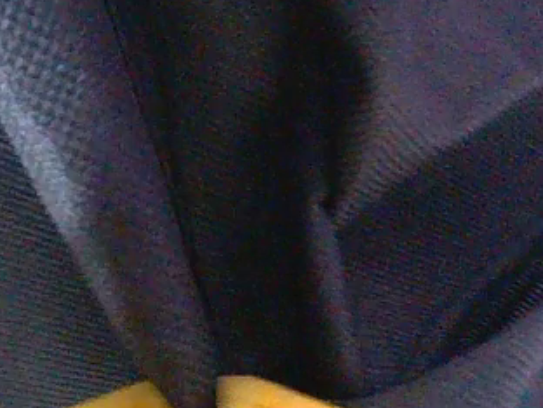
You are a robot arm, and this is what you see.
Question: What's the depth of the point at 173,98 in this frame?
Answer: 3.9 inches.

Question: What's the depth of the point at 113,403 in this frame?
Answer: 3.2 inches.

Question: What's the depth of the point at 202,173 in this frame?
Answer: 4.1 inches.

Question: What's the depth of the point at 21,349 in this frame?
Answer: 3.9 inches.

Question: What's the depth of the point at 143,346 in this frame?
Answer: 3.3 inches.

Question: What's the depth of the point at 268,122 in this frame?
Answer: 4.1 inches.

